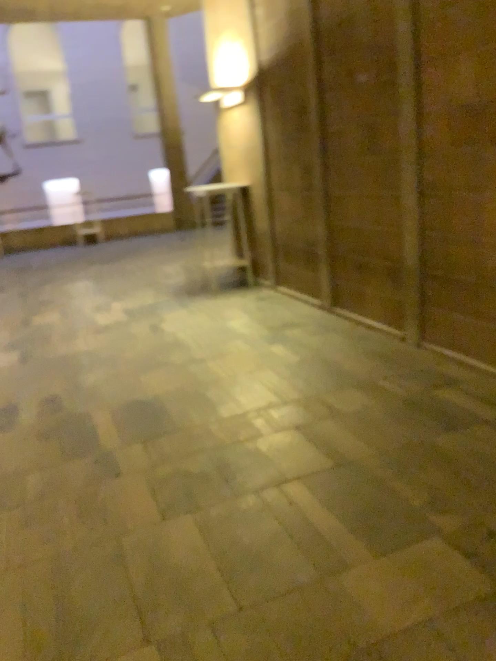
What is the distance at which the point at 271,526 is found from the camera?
220 cm

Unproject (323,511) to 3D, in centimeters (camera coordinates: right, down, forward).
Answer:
(31, 76, 226)

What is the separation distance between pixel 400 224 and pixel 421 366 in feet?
3.23

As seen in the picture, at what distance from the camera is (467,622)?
1.68 metres

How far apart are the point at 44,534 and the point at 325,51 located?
12.9ft

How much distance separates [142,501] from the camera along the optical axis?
247cm

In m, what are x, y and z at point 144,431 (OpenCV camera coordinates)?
(-0.57, 0.60, 3.14)

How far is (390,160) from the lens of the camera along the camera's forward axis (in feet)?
12.5

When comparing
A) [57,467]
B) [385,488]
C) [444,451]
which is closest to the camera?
[385,488]

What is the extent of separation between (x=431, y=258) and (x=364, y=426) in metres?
1.34

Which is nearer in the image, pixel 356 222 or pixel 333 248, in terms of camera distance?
pixel 356 222

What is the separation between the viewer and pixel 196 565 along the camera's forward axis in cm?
202

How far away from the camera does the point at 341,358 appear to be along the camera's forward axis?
387 centimetres

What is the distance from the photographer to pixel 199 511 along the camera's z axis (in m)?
2.35

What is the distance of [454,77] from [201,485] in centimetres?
267

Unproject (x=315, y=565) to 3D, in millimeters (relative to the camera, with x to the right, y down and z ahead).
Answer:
(239, 849, 1967)

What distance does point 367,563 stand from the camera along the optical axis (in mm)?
1950

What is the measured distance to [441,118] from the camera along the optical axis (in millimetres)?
3342

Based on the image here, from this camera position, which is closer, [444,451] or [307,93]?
[444,451]

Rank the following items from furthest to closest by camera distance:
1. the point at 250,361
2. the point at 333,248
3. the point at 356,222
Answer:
the point at 333,248
the point at 356,222
the point at 250,361

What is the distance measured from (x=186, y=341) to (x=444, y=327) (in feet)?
6.75

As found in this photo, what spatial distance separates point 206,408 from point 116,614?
160 cm

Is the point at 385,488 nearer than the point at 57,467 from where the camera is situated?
Yes
